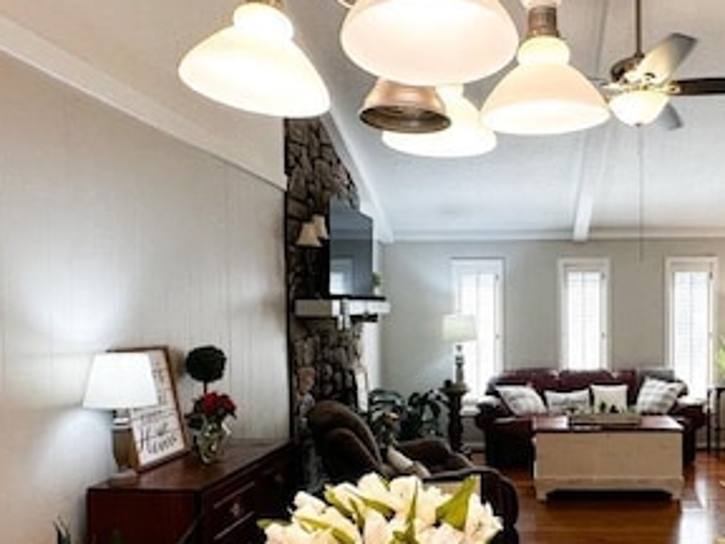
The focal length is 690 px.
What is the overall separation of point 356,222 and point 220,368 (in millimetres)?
2155

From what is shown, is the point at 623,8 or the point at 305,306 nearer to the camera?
the point at 623,8

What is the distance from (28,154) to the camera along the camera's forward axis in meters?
2.66

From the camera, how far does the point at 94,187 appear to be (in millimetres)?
3014

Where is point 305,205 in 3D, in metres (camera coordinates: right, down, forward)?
(-0.35, -0.46, 5.34)

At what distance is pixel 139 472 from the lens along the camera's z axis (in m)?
2.98

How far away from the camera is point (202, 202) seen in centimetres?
388

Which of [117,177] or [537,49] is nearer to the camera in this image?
[537,49]

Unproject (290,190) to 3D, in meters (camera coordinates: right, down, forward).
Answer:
(-0.43, -0.54, 5.09)

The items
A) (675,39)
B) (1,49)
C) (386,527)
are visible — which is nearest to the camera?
(386,527)

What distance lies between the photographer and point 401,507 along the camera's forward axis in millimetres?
1267

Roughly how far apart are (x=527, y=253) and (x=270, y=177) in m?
4.09

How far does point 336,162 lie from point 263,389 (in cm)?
233

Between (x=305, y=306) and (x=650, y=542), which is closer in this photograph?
(x=650, y=542)

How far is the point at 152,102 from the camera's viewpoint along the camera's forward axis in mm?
3399

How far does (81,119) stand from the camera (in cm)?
295

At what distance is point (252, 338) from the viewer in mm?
4469

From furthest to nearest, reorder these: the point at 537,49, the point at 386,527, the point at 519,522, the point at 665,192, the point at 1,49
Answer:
the point at 665,192 → the point at 519,522 → the point at 1,49 → the point at 537,49 → the point at 386,527

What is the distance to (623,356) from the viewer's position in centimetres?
755

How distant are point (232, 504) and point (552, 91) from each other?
86.7 inches

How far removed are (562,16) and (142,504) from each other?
11.1ft

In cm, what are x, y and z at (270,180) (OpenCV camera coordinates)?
(-53, -56, 474)

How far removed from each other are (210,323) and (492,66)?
2.91 meters
